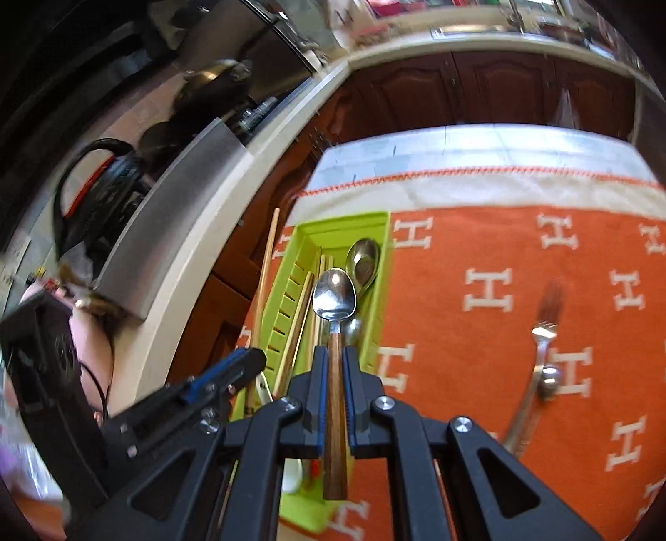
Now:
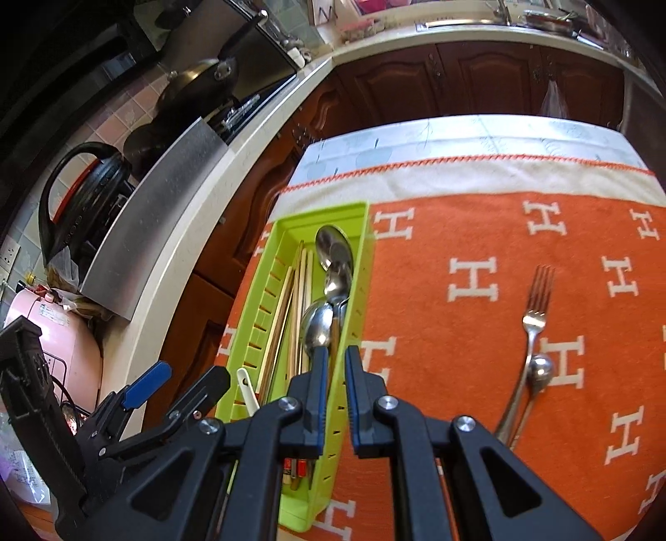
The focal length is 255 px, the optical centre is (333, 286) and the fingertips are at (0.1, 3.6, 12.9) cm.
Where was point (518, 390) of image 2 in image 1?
[527, 398]
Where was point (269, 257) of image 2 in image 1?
[289, 261]
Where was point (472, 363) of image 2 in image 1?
[485, 371]
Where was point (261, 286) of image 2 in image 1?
[281, 290]
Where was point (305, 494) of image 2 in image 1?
[319, 495]
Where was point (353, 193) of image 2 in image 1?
[372, 201]
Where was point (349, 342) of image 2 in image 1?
[369, 348]
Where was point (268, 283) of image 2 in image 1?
[288, 287]
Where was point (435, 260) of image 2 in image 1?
[452, 270]
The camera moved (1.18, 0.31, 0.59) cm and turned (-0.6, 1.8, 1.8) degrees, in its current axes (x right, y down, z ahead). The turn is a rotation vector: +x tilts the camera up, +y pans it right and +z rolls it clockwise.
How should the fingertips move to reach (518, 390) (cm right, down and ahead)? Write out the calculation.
Same point in image 1: (527, 398)
Lens distortion: too large to triangulate
Depth by eye ≈ 14.5 cm
Right of the camera ≈ 14.1 cm
Down from the camera ≈ 7.9 cm
Offset = (right, down, depth) - fingertips = (14.1, 7.9, 14.5) - (0.1, 3.6, 12.9) = (14.0, 4.3, 1.6) cm
Between the fingers? no
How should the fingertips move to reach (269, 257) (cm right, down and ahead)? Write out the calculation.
Same point in image 1: (289, 261)
Lens distortion: too large to triangulate
Depth by eye ≈ 27.9 cm
Right of the camera ≈ -7.2 cm
Down from the camera ≈ -3.3 cm
Offset = (right, down, depth) - fingertips = (-7.2, -3.3, 27.9) - (0.1, 3.6, 12.9) = (-7.3, -6.9, 15.0) cm
Between the fingers? no
